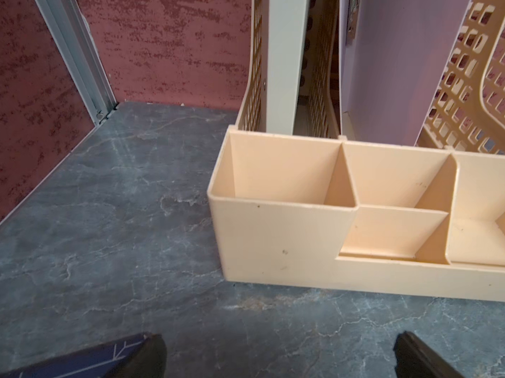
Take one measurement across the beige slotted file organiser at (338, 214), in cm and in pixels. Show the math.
Physical span: about 10.6 cm
Opposite edges: (412, 294), (423, 147)
Span in the image = sqrt((423 - 412)^2 + (294 - 147)^2) = 147 px
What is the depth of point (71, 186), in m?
0.254
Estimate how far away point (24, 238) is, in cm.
20.9
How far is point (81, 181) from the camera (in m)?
0.260
